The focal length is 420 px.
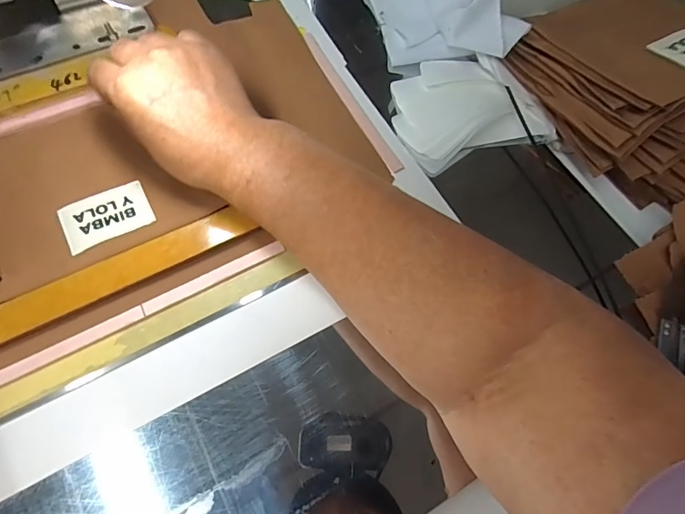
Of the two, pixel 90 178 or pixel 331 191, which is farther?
pixel 90 178

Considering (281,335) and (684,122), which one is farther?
(684,122)

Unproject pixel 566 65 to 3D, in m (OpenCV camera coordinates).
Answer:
(0.178, -0.152, 0.335)

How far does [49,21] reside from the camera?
0.35m

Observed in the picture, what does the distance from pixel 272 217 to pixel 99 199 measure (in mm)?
142

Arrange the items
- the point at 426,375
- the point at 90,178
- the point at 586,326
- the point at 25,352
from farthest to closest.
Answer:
the point at 90,178
the point at 25,352
the point at 426,375
the point at 586,326

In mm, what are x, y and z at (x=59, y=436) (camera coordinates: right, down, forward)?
(-164, 104, 244)

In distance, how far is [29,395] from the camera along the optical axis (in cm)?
25.1

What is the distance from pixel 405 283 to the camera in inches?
9.03

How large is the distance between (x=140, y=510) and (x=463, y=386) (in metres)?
0.19

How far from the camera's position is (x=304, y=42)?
383 millimetres

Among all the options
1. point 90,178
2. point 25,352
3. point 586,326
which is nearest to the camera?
point 586,326

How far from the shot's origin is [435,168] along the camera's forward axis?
13.18 inches

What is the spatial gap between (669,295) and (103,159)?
425 millimetres

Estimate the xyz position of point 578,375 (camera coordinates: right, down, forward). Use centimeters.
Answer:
(10.5, 5.3, 18.7)

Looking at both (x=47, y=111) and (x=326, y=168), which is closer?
(x=326, y=168)

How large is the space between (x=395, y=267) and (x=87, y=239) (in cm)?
21.4

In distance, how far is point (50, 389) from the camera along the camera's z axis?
9.96 inches

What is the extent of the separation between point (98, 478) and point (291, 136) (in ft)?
0.75

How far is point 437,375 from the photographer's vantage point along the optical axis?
232 millimetres

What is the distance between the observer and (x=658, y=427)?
161 mm

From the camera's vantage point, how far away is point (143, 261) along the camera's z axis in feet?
0.92
